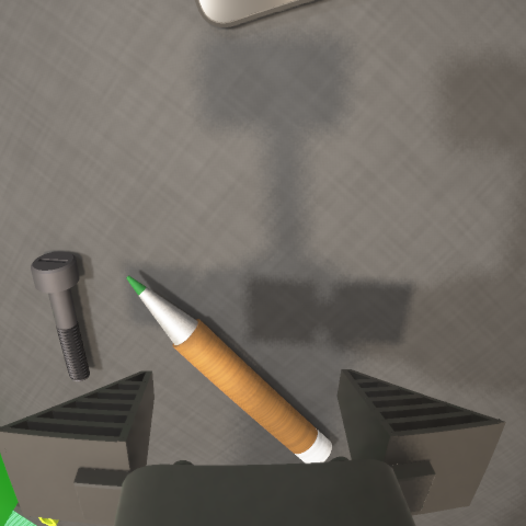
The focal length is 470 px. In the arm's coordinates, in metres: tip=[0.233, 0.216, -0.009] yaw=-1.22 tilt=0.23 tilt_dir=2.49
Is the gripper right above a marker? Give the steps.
Marker: pixel (236, 378)
Spot straight below the gripper: (269, 278)
Offset right in the image ≈ -0.011 m
Offset up in the image ≈ -0.047 m
Image right, in the arm's axes = (cos(yaw), sin(yaw)) = (cos(-1.22), sin(-1.22)) = (0.344, -0.939)
Image up, in the arm's axes = (-sin(yaw), cos(yaw)) = (0.939, 0.344)
Move = offset right × image right + offset up × image up = -0.011 × (0.344, -0.939) + (-0.047) × (0.939, 0.344) = (-0.048, -0.006) m
Target = tip + move = (0.233, 0.216) + (-0.048, -0.006) = (0.185, 0.210) m
Length of the move = √((-0.048)² + (-0.006)²) = 0.048 m
Lined up (within 0.02 m)? 0.048 ≥ 0.02, so no
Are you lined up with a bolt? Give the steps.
Bolt: pixel (58, 283)
Spot straight below the gripper: (269, 278)
Offset right in the image ≈ -0.095 m
Offset up in the image ≈ -0.003 m
Image right, in the arm's axes = (cos(yaw), sin(yaw)) = (cos(-1.22), sin(-1.22)) = (0.344, -0.939)
Image up, in the arm's axes = (-sin(yaw), cos(yaw)) = (0.939, 0.344)
Move = offset right × image right + offset up × image up = -0.095 × (0.344, -0.939) + (-0.003) × (0.939, 0.344) = (-0.035, 0.088) m
Target = tip + move = (0.233, 0.216) + (-0.035, 0.088) = (0.198, 0.304) m
Length of the move = √((-0.035)² + 0.088²) = 0.095 m
Lined up (within 0.02 m)? 0.095 ≥ 0.02, so no
